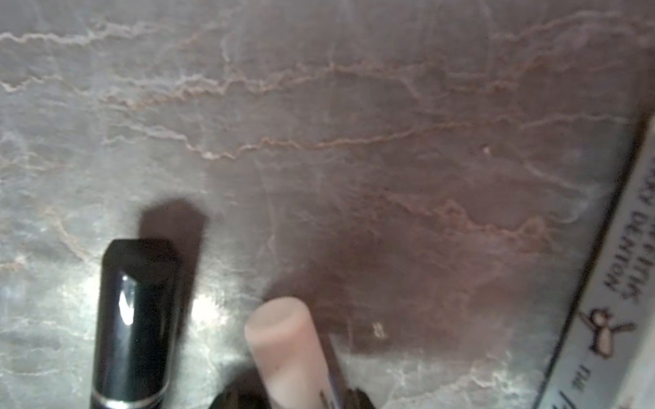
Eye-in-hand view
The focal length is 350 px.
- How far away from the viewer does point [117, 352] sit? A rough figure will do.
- ~8 cm
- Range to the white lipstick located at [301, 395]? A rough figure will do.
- ~9 cm
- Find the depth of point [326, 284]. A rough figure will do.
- ~10 cm
